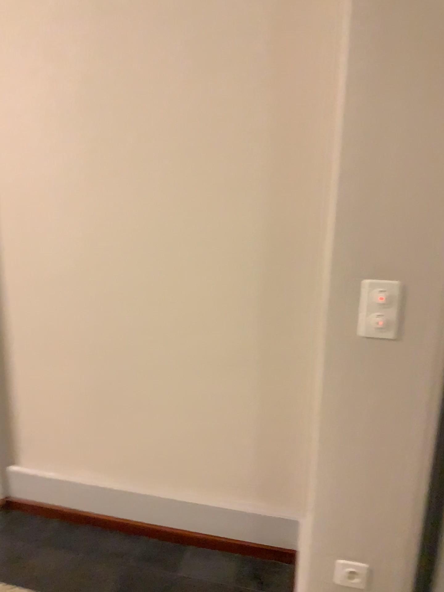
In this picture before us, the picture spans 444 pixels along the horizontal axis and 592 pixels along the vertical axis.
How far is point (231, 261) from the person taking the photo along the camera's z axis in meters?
1.72

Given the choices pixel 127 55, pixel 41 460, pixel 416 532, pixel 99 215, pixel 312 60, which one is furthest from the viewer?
pixel 41 460

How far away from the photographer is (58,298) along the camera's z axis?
1891mm

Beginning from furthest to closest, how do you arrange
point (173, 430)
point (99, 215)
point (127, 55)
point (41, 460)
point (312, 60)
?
point (41, 460), point (173, 430), point (99, 215), point (127, 55), point (312, 60)

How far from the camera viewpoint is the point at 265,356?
179cm

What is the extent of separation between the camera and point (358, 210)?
113 cm

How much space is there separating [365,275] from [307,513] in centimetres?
67

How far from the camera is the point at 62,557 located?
1894 mm

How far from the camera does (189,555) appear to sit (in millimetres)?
1929

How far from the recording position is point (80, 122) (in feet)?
5.60

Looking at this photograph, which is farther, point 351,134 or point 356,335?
point 351,134

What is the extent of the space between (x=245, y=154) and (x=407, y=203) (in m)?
0.67

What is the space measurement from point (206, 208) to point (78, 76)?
62 centimetres

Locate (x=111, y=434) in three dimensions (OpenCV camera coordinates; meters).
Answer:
(-0.45, 0.59, 1.99)

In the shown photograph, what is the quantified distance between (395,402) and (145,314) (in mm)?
958

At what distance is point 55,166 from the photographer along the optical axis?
1765 millimetres

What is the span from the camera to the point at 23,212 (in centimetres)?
183

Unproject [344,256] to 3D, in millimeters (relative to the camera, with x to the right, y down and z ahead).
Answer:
(294, -78, 1170)

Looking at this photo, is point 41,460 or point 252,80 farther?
point 41,460

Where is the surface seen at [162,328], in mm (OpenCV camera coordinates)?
(-221, 145, 1837)

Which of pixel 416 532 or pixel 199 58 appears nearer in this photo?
pixel 416 532

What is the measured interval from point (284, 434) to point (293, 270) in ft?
1.97

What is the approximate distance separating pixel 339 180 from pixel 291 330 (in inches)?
24.8
